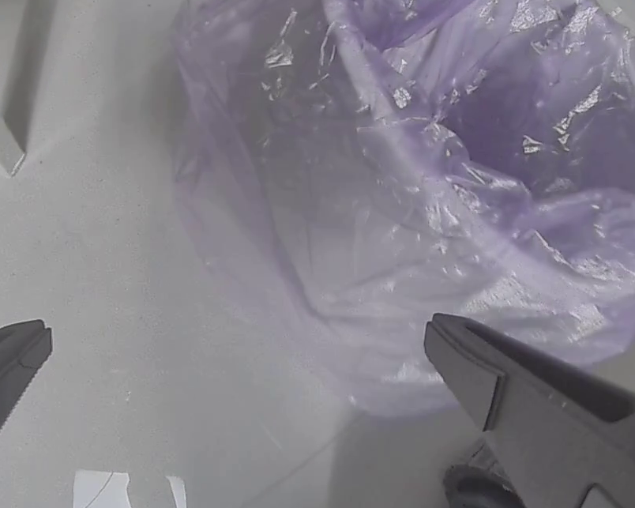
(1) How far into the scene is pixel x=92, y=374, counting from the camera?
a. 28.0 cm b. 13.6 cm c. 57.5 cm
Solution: a
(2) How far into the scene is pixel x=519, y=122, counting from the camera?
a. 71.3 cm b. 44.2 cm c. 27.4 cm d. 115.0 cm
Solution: c
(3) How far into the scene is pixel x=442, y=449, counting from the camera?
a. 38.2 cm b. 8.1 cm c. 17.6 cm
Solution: a
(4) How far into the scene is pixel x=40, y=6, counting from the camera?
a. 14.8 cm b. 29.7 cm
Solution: b
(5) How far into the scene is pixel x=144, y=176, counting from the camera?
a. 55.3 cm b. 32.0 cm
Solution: b
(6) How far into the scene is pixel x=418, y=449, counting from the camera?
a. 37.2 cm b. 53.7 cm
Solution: a
